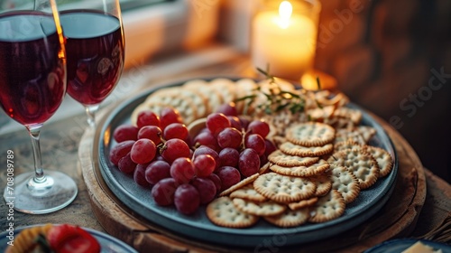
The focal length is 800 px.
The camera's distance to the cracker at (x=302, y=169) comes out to 78.0 centimeters.
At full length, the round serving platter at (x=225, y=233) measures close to 25.6 centimeters.
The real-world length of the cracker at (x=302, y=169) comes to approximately 5.5 centimeters.
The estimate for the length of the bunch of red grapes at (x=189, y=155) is 16.3 centimeters.
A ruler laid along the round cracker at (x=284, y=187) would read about 5.8 centimeters.
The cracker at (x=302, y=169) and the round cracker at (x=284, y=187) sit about 3.1 centimeters from each other.
